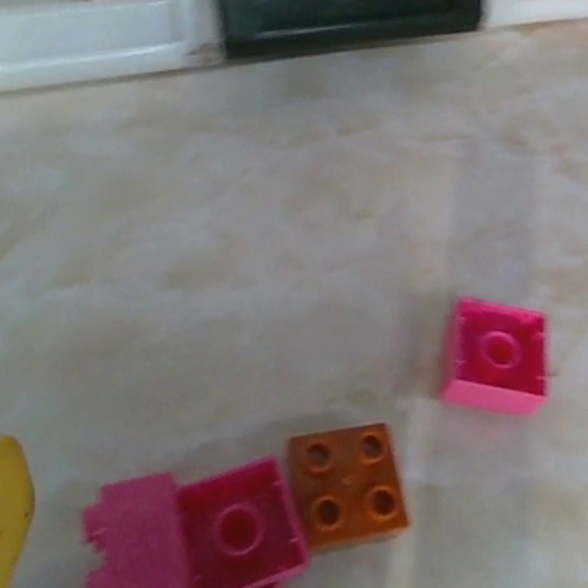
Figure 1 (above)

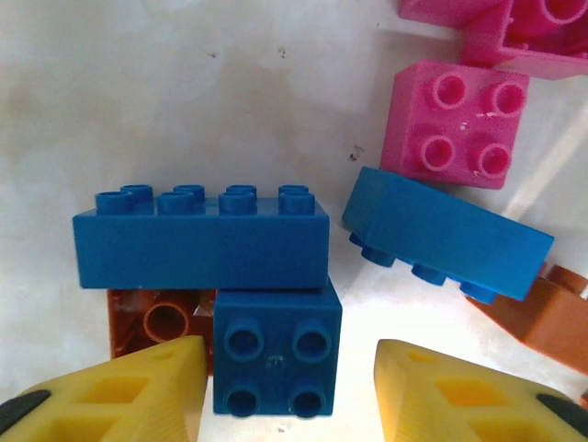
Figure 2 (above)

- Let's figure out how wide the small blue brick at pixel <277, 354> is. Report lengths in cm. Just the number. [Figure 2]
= 3
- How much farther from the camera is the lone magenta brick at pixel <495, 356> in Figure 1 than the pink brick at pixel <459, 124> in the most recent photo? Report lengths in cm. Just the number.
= 13
